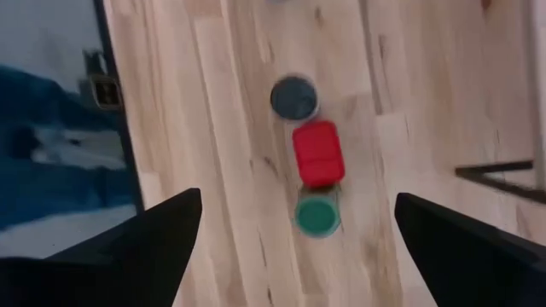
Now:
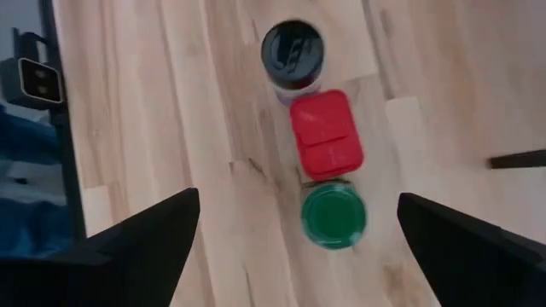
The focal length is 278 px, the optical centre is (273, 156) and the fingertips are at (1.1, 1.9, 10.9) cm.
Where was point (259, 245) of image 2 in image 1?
[271, 221]
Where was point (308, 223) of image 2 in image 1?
[299, 219]
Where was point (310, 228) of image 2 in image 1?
[300, 223]
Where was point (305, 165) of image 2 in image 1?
[301, 174]
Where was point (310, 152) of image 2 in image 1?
[305, 166]
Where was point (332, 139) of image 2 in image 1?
[321, 159]
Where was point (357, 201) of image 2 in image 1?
[335, 205]
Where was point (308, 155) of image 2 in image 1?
[304, 168]
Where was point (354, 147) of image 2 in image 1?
[338, 166]
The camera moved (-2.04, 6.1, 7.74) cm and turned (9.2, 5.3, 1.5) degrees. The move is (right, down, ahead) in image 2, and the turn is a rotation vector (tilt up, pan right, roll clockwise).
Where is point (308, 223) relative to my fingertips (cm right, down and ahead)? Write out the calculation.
In image 1: (299, 219)
Lens distortion: small
Corrected for the turn = (299, 219) rotated by (-9.2, -5.3, -1.5) degrees = (276, 267)
Disparity in y = 267 - 223 = 44 px
Pixels from centre = 267 - 156 = 111 px
Depth = (focal length × move down - pixels from centre × move ahead) / disparity = (278 × 6.1 - 111 × 7.74) / 44 = (1695.8 - 859.14) / 44 = 836.66 / 44 = 19.0 cm
Right of the camera = (x - centre x) × depth / focal length = (308 - 273) × 19.0 / 278 = 2.4 cm
Down from the camera = (y - centre y) × depth / focal length = (223 - 156) × 19.0 / 278 = 4.6 cm
From the fingertips = (right, down, depth) - fingertips = (2.4, 4.6, 19.0) - (1.1, 1.9, 10.9) = (1.3, 2.7, 8.1) cm
Between the fingers? no
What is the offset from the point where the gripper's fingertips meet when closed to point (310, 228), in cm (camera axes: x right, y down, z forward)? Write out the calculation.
In image 1: (300, 223)
Lens distortion: small
Corrected for the turn = (300, 223) rotated by (-9.2, -5.3, -1.5) degrees = (277, 272)
Disparity in y = 272 - 228 = 44 px
Pixels from centre = 272 - 156 = 116 px
Depth = (focal length × move down - pixels from centre × move ahead) / disparity = (278 × 6.1 - 116 × 7.74) / 44 = (1695.8 - 897.84) / 44 = 797.96 / 44 = 18.1 cm
Right of the camera = (x - centre x) × depth / focal length = (310 - 273) × 18.1 / 278 = 2.4 cm
Down from the camera = (y - centre y) × depth / focal length = (228 - 156) × 18.1 / 278 = 4.7 cm
From the fingertips = (right, down, depth) - fingertips = (2.4, 4.7, 18.1) - (1.1, 1.9, 10.9) = (1.3, 2.8, 7.2) cm
Between the fingers? no
